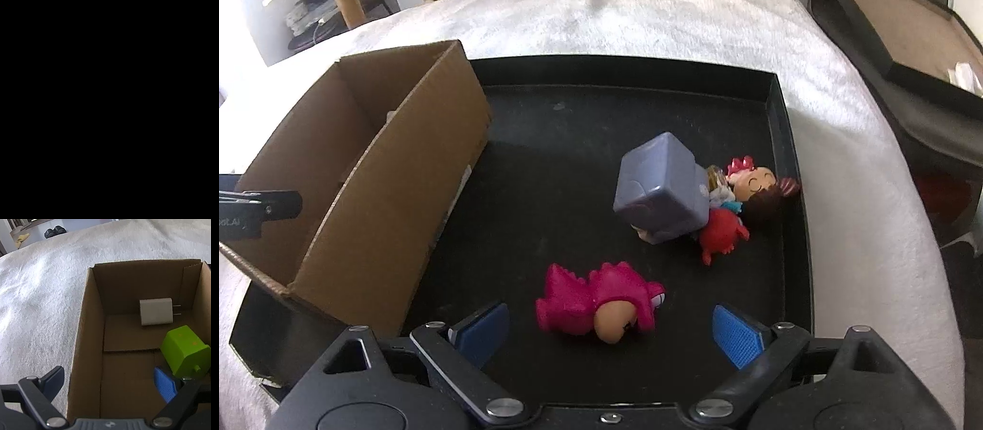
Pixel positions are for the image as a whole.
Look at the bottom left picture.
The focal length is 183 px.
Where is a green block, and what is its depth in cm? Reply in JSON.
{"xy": [187, 354], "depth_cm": 17.0}
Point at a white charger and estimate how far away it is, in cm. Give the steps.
Position in the image: (157, 311)
Edge pixels: (159, 298), (161, 323)
Apparent span = √((161 - 159)² + (323 - 298)²) = 25 px
True span ≈ 3.5 cm
Distance = focal length · true span / apparent span = 183 · 3.5 / 25 = 25.6 cm
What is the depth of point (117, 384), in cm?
21.7
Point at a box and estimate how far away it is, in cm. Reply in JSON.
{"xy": [87, 334], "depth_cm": 18.7}
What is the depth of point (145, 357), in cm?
23.5
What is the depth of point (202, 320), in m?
0.22
